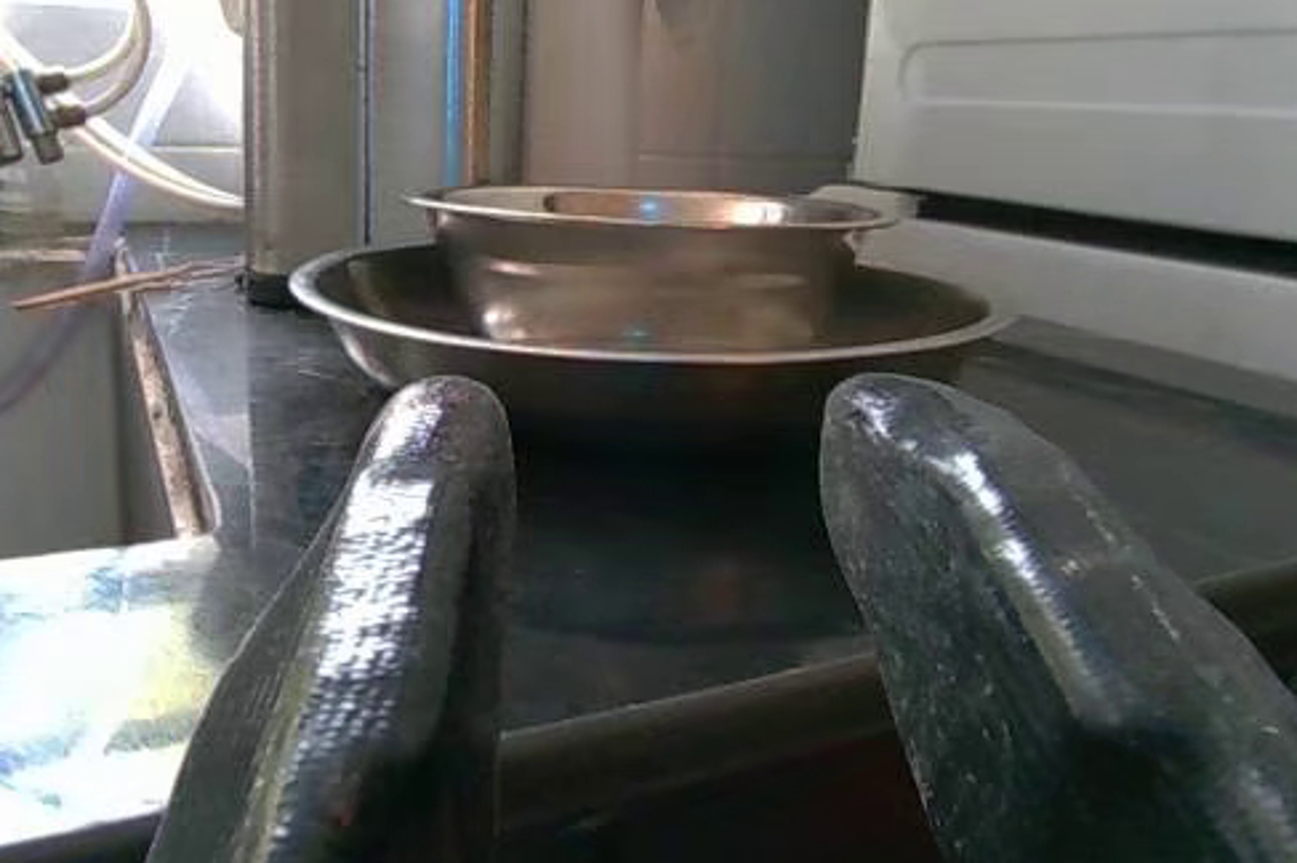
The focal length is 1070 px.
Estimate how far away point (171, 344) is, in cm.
35.6
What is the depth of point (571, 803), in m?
0.156
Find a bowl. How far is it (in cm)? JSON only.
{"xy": [635, 270], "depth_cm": 28.7}
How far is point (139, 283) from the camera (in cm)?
44.8
